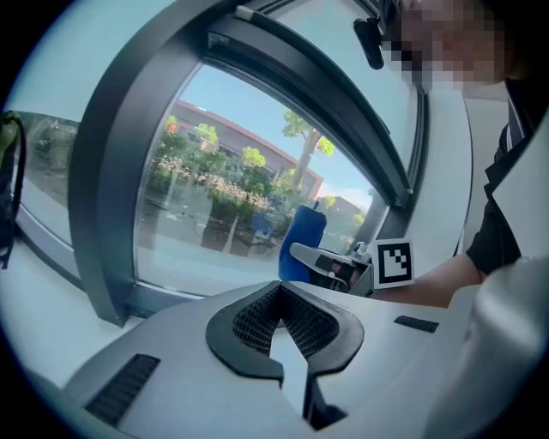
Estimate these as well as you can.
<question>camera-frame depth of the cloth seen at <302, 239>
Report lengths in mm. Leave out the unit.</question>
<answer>218</answer>
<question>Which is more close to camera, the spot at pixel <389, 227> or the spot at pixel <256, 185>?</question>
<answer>spot at pixel <256, 185></answer>
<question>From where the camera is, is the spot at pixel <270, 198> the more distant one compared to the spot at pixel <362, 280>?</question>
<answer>yep</answer>
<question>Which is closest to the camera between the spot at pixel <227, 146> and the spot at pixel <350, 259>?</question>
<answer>spot at pixel <350, 259></answer>
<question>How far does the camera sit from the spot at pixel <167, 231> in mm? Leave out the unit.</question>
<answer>268</answer>
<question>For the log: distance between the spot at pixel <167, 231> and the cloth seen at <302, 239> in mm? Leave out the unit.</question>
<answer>324</answer>
